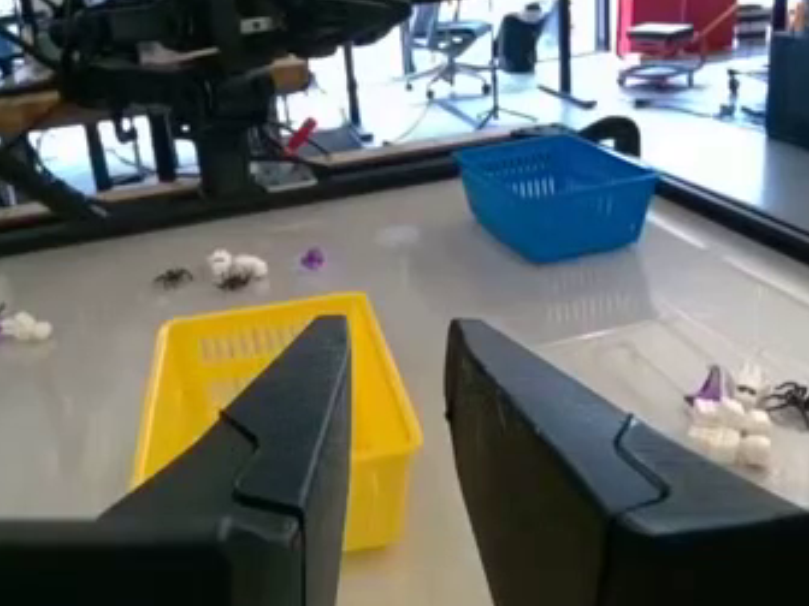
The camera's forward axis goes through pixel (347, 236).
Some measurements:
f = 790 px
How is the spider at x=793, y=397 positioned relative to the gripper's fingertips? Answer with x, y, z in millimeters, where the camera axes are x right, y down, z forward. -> [209, 65, 272]
